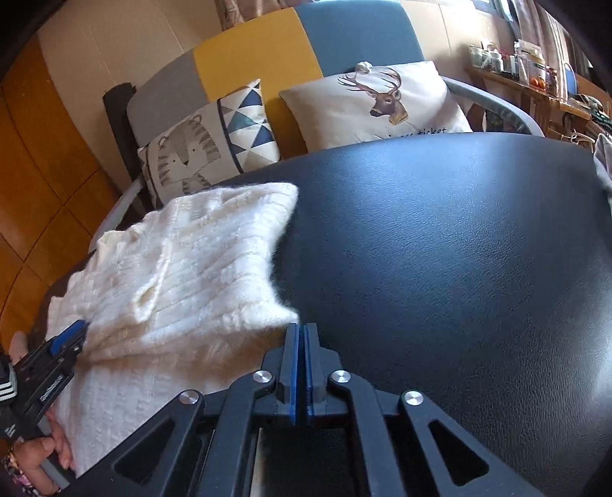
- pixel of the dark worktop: (440,248)
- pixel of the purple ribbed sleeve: not in view
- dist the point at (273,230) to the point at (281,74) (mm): 690
